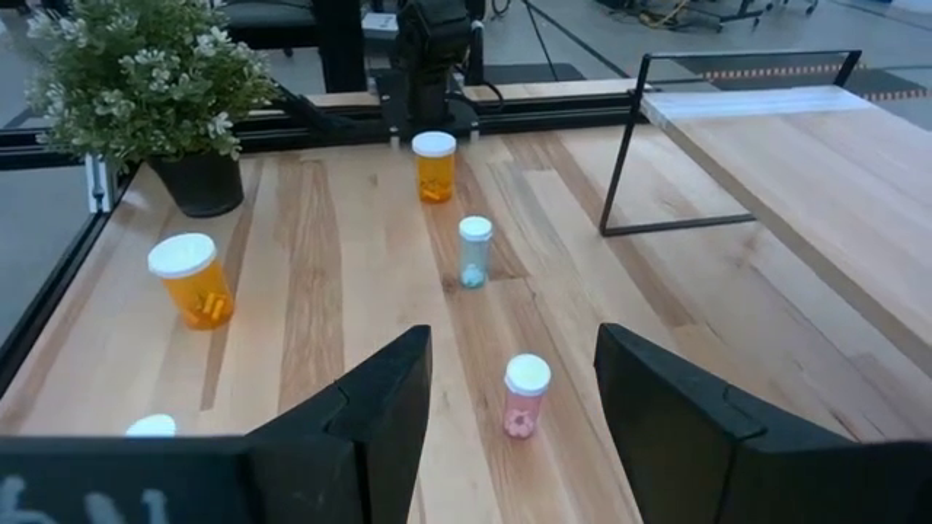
Query: How far must the end effector travel sideways and vertically to aim directly at the pink bottle @ column 526, row 396? Measure in inches. Count right and up as positive.
Result: 0.8, -4.5
Query: how far do the fingers have to go forward to get to the pink bottle @ column 526, row 396
Measure in inches.
Result: 5.4
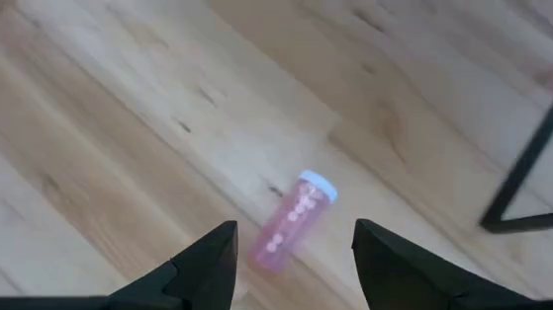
Query: how far do the fingers have to go forward to get to the pink bottle
Measure in inches.
Result: 3.6
